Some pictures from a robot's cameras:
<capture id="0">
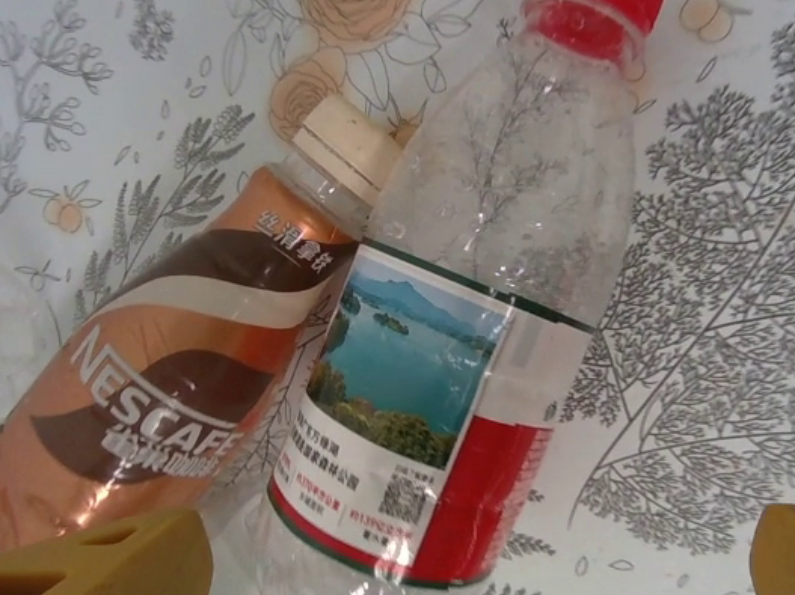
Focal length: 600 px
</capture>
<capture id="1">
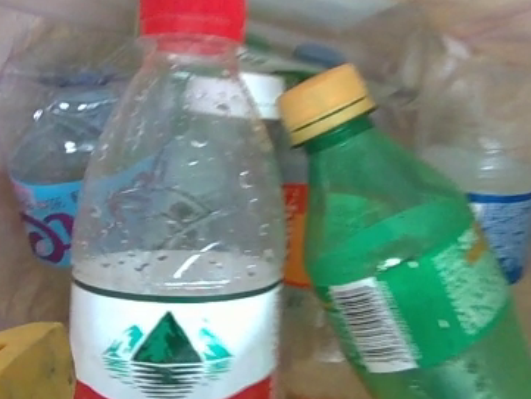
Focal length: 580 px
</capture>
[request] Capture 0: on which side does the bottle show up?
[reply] left
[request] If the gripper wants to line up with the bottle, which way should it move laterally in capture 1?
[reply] left
